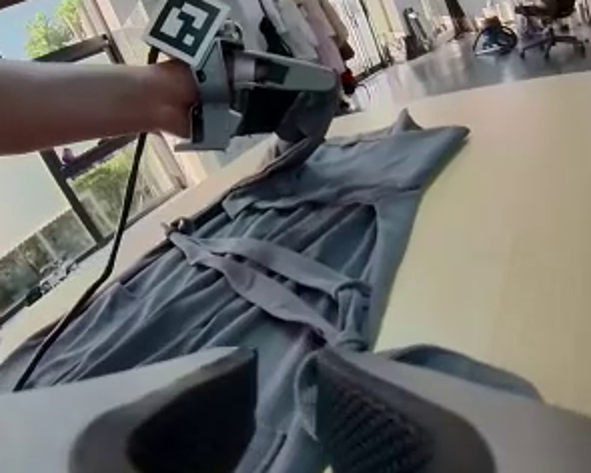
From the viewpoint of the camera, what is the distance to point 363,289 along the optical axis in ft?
0.712

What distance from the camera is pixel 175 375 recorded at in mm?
83

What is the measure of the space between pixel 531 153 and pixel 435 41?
680.8cm

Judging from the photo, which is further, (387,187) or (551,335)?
(387,187)

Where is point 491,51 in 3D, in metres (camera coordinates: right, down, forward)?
(2.712, -2.452, 3.254)

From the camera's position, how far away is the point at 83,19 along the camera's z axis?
1.847m

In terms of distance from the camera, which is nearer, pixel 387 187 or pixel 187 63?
pixel 187 63

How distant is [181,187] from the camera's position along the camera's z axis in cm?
272.6

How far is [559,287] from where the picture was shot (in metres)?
0.165

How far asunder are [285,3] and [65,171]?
2680 millimetres

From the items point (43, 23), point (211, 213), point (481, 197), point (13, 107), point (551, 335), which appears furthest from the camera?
point (43, 23)

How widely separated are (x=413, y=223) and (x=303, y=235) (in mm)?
115

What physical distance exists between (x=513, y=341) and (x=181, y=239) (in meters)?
0.414

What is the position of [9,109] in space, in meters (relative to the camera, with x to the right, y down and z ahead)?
(-0.246, -0.103, 0.182)

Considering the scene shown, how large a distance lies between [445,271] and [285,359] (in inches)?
5.38

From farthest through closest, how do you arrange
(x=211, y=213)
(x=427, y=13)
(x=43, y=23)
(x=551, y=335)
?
(x=427, y=13) > (x=43, y=23) > (x=211, y=213) > (x=551, y=335)

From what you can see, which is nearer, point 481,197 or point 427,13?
point 481,197

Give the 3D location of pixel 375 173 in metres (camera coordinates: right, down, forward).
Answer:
(0.107, -0.083, 0.388)

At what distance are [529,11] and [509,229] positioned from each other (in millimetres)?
3432

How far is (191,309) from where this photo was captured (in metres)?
0.294

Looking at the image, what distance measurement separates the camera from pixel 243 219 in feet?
1.464

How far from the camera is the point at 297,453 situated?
0.147m

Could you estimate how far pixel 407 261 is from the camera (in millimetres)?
246
